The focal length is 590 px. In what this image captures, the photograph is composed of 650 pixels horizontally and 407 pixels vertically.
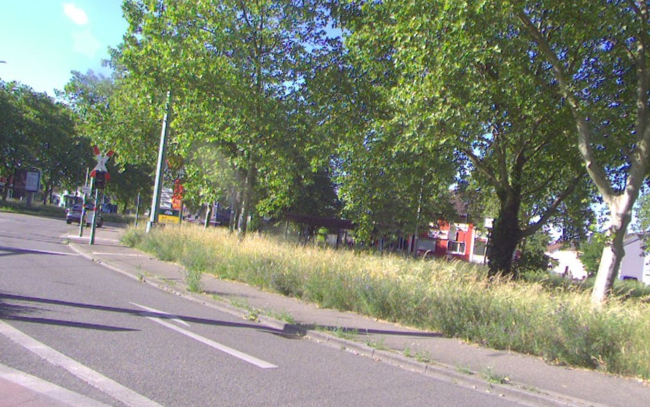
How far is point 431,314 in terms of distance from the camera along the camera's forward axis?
36.5 feet

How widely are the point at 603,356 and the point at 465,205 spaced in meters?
49.4

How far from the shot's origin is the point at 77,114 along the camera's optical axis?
1888 inches

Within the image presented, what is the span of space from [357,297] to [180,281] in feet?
17.1

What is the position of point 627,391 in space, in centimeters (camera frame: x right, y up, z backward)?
(402, -240, -744)

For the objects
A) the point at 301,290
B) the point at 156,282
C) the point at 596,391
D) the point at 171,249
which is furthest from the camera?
the point at 171,249

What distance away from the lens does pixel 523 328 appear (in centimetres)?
966

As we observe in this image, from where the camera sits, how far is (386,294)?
11467 mm

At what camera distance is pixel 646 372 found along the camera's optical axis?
8.21m

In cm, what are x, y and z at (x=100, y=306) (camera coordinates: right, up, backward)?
(-386, -172, -1018)

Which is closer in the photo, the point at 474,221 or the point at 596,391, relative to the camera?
the point at 596,391

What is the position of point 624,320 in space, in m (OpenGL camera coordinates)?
(5.79, -2.17, -10.95)

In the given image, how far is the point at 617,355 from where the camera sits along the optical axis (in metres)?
9.02

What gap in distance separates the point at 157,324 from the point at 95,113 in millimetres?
34136

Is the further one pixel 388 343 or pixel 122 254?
pixel 122 254

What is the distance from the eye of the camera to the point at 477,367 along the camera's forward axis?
792cm

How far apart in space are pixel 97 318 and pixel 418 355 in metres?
4.88

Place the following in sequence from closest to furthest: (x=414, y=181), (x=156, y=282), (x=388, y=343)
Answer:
(x=388, y=343), (x=156, y=282), (x=414, y=181)

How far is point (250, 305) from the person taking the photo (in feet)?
39.0

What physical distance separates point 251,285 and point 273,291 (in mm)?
1149

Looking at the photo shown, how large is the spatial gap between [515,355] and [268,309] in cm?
498

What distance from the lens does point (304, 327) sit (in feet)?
33.3

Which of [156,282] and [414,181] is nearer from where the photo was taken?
[156,282]
